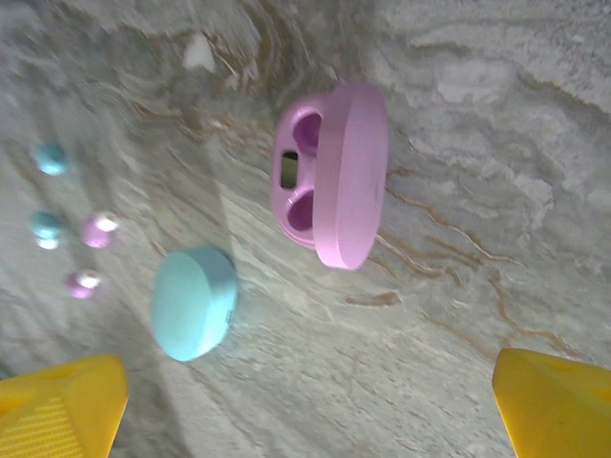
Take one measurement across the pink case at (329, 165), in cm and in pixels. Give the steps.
Real size ≈ 5.1 cm
Endpoints: (320, 259), (337, 88)
Size in the image = √((337 - 320)² + (259 - 88)²) = 172 px
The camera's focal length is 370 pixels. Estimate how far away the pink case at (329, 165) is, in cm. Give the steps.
Distance from the camera = focal length · real size / size in the image = 370 · 5.1 / 172 = 11.0 cm
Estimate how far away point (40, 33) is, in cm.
25.7
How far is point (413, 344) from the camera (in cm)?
15.3
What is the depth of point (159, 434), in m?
0.25
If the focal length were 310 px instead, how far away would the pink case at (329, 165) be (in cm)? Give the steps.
Distance from the camera = focal length · real size / size in the image = 310 · 5.1 / 172 = 9.2 cm
